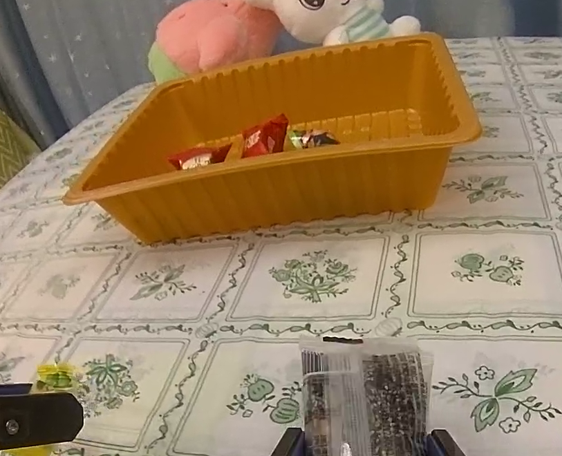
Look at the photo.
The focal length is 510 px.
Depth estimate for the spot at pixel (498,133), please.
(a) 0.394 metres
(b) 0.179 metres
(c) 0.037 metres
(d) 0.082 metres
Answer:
a
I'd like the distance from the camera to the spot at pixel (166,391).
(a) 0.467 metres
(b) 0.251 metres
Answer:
b
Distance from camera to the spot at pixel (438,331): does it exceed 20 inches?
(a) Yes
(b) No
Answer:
b
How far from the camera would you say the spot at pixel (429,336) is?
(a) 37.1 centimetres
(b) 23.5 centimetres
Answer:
b
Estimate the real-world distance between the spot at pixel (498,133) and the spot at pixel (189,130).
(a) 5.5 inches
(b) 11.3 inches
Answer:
b
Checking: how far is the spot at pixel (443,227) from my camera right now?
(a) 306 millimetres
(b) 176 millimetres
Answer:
a
